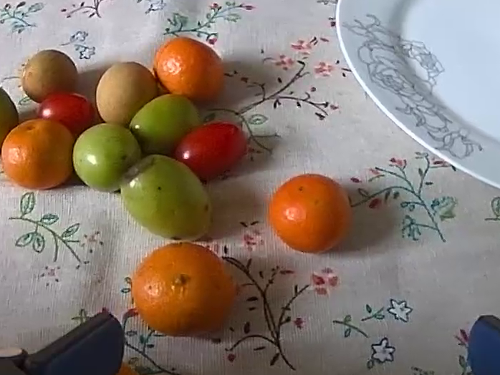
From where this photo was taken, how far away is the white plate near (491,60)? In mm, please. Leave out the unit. 279
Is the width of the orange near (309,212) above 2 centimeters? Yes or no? Yes.
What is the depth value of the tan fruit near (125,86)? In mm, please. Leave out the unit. 222
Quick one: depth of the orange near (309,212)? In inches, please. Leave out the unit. 7.6
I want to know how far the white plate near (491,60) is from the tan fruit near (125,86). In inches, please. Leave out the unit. 7.7
